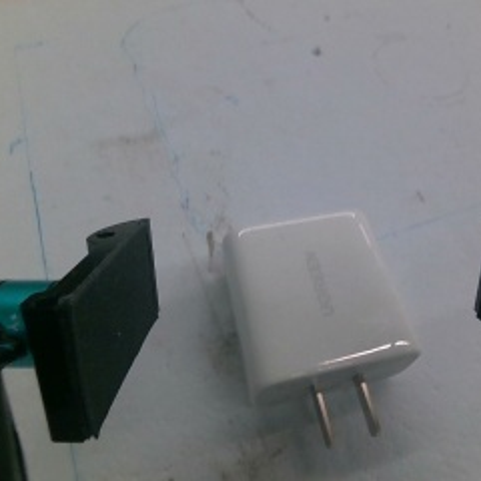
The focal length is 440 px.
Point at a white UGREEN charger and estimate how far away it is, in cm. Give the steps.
Position in the image: (323, 333)
Opposite edges: (240, 346), (403, 314)
Apparent size = √((403 - 240)² + (346 - 314)²) = 166 px
Actual size ≈ 4.7 cm
Distance from the camera = focal length × actual size / apparent size = 440 × 4.7 / 166 = 12.5 cm
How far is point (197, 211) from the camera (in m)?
0.168
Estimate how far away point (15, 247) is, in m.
0.155
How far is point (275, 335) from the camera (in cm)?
11.7
